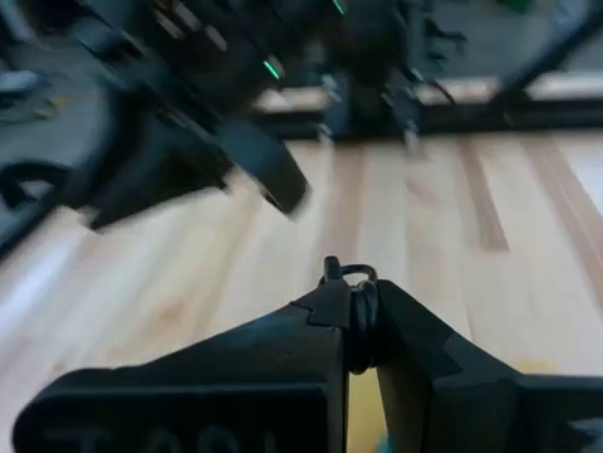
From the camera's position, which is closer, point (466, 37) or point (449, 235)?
point (449, 235)

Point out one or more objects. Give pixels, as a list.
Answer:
- thin dark cable (356, 269)

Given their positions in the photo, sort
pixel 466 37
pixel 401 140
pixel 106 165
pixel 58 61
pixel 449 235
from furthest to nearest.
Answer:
pixel 58 61 > pixel 466 37 > pixel 401 140 > pixel 449 235 > pixel 106 165

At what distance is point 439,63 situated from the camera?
310.6cm

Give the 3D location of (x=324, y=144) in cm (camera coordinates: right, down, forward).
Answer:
(3.1, -10.7, 53.3)

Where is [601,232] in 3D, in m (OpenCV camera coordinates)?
(0.262, 0.005, 0.341)

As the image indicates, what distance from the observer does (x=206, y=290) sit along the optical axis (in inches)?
13.99

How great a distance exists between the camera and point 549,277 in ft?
1.021

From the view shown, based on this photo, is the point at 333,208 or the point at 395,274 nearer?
the point at 395,274

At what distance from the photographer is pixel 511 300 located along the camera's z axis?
30.0 cm

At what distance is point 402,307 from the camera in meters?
0.085

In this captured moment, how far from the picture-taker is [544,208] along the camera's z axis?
0.377 meters

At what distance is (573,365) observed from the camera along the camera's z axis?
0.828 ft

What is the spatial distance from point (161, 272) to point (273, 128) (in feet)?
0.880

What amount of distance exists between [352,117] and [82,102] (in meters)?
3.632

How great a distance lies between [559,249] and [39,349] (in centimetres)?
43.4

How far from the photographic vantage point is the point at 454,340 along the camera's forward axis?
7.0 centimetres

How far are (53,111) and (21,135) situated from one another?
0.403 metres
